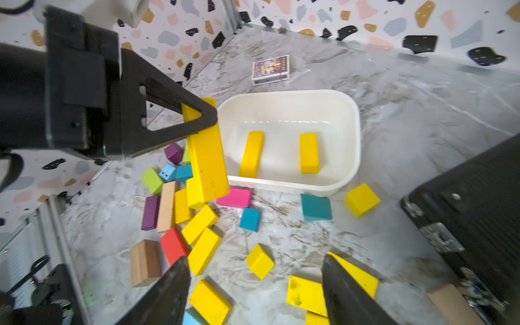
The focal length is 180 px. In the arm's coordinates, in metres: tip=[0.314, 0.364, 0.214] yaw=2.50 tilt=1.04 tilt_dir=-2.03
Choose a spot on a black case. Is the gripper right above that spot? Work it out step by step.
Black case: pixel (470, 199)
Spot straight below the gripper: (295, 276)
Error right in the image ≈ 0.189 m
Error up in the image ≈ 0.064 m
Image right, in the arm's axes = (cos(yaw), sin(yaw)) = (cos(2.50), sin(2.50)) = (-0.801, 0.598)
Image up, in the arm's axes = (-sin(yaw), cos(yaw)) = (-0.598, -0.801)
Move = error right × image right + error up × image up = 0.189 × (-0.801, 0.598) + 0.064 × (-0.598, -0.801) = (-0.190, 0.062) m
Goal = tip + move = (0.314, 0.364) + (-0.190, 0.062) = (0.124, 0.426) m
Length of the move = √((-0.190)² + 0.062²) = 0.200 m
Lined up (within 0.02 m)? 0.200 ≥ 0.02, so no
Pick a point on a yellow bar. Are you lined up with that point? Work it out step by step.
Yellow bar: pixel (309, 156)
Spot straight below the gripper: (295, 276)
Error right in the image ≈ 0.040 m
Error up in the image ≈ 0.152 m
Image right, in the arm's axes = (cos(yaw), sin(yaw)) = (cos(2.50), sin(2.50)) = (-0.801, 0.598)
Image up, in the arm's axes = (-sin(yaw), cos(yaw)) = (-0.598, -0.801)
Move = error right × image right + error up × image up = 0.040 × (-0.801, 0.598) + 0.152 × (-0.598, -0.801) = (-0.123, -0.098) m
Goal = tip + move = (0.314, 0.364) + (-0.123, -0.098) = (0.191, 0.266) m
Length of the move = √((-0.123)² + (-0.098)²) = 0.157 m
Lined up (within 0.02 m)? 0.157 ≥ 0.02, so no
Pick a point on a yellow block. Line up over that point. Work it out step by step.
Yellow block: pixel (255, 139)
Spot straight below the gripper: (295, 276)
Error right in the image ≈ -0.053 m
Error up in the image ≈ 0.209 m
Image right, in the arm's axes = (cos(yaw), sin(yaw)) = (cos(2.50), sin(2.50)) = (-0.801, 0.598)
Image up, in the arm's axes = (-sin(yaw), cos(yaw)) = (-0.598, -0.801)
Move = error right × image right + error up × image up = -0.053 × (-0.801, 0.598) + 0.209 × (-0.598, -0.801) = (-0.083, -0.199) m
Goal = tip + move = (0.314, 0.364) + (-0.083, -0.199) = (0.231, 0.165) m
Length of the move = √((-0.083)² + (-0.199)²) = 0.216 m
Lined up already (within 0.02 m)? 0.216 ≥ 0.02, so no
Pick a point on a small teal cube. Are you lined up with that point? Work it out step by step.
Small teal cube: pixel (250, 221)
Spot straight below the gripper: (295, 276)
Error right in the image ≈ -0.064 m
Error up in the image ≈ 0.069 m
Image right, in the arm's axes = (cos(yaw), sin(yaw)) = (cos(2.50), sin(2.50)) = (-0.801, 0.598)
Image up, in the arm's axes = (-sin(yaw), cos(yaw)) = (-0.598, -0.801)
Move = error right × image right + error up × image up = -0.064 × (-0.801, 0.598) + 0.069 × (-0.598, -0.801) = (0.010, -0.094) m
Goal = tip + move = (0.314, 0.364) + (0.010, -0.094) = (0.324, 0.270) m
Length of the move = √(0.010² + (-0.094)²) = 0.095 m
Lined up (within 0.02 m)? 0.095 ≥ 0.02, so no
